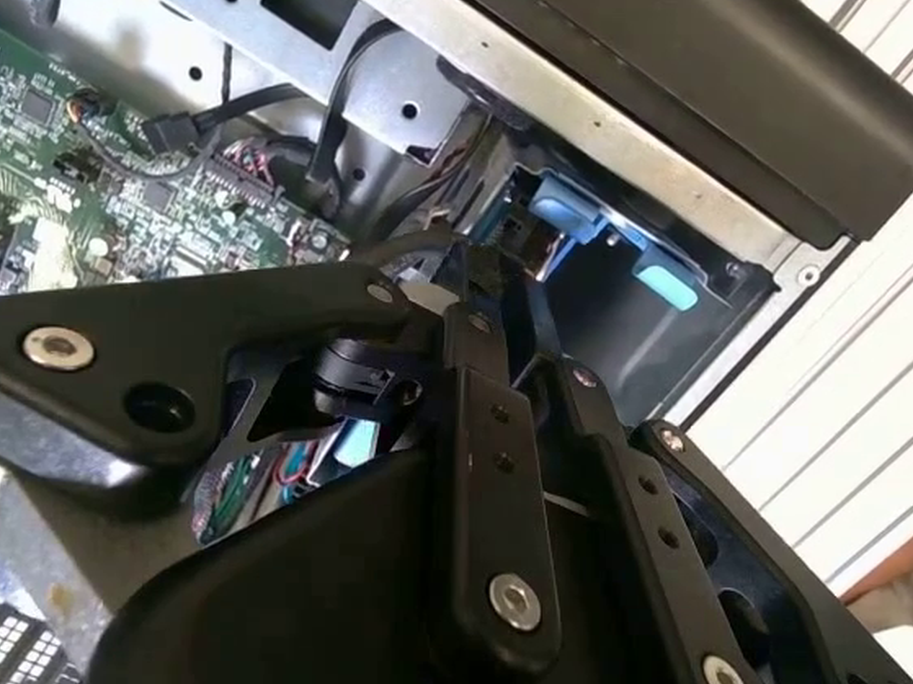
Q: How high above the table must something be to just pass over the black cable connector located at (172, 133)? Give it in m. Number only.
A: 0.045
